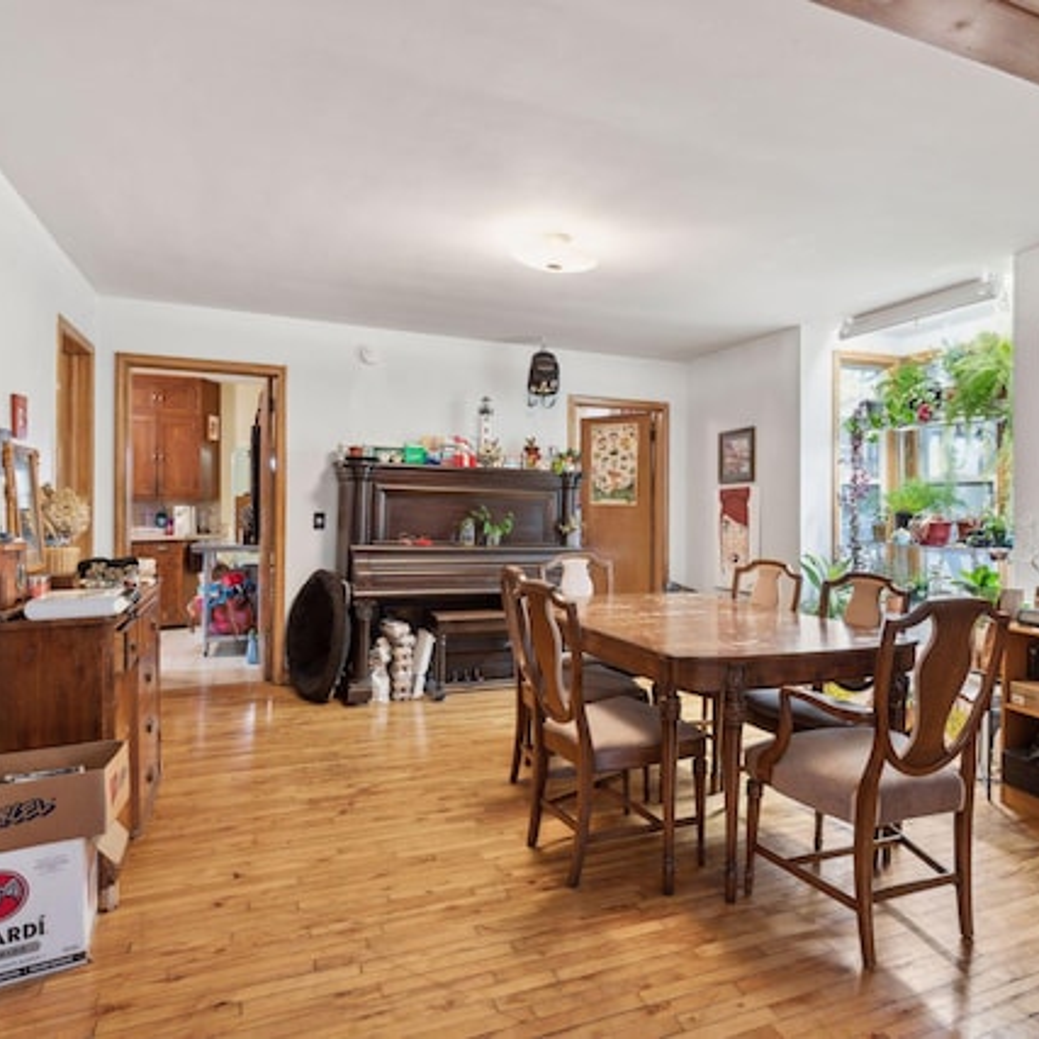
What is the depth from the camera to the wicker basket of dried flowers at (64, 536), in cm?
314.3
